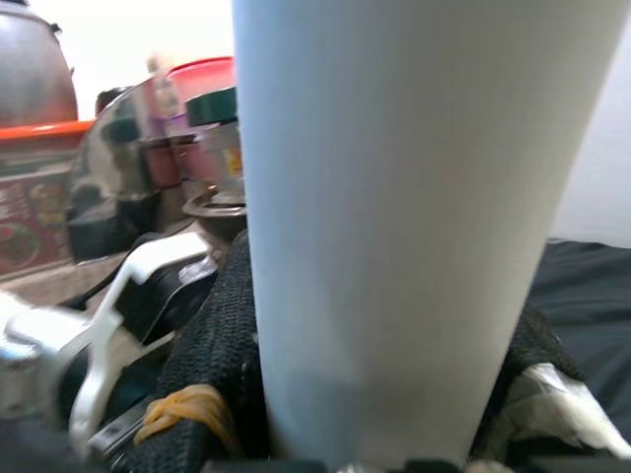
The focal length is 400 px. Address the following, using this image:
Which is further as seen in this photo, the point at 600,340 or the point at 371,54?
the point at 600,340

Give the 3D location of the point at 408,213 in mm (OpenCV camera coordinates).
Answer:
(11, -2, 48)

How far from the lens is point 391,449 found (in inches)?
2.63

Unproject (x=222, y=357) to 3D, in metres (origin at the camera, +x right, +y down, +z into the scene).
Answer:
(-0.015, 0.021, 0.065)

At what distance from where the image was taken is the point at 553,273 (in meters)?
0.47

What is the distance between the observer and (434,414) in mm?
65

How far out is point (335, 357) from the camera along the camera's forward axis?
61 millimetres

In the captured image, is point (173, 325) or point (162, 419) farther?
point (173, 325)

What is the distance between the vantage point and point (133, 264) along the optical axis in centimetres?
17.4

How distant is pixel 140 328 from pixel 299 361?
13.3 centimetres

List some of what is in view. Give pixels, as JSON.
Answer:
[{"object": "rubber band", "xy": [181, 410]}]

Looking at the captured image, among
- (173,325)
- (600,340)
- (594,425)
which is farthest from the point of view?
(600,340)

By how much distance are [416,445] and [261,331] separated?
32mm

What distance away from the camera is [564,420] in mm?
62

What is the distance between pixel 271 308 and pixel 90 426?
15.8cm

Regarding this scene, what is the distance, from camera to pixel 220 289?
7.2 cm

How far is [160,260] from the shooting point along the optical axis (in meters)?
0.17

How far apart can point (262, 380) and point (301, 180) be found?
0.04 meters
